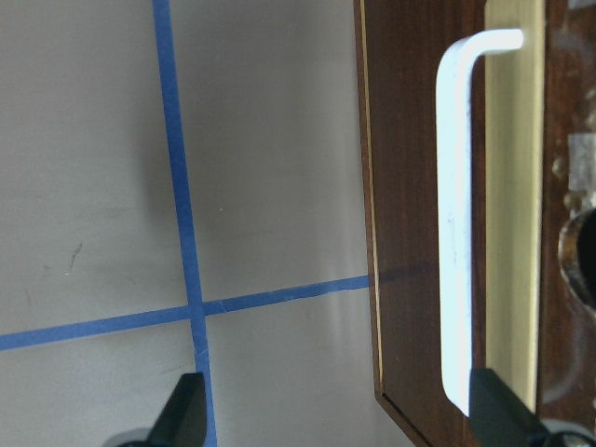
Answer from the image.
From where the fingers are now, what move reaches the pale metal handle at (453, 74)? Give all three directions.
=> Right 46 mm / up 113 mm / forward 17 mm
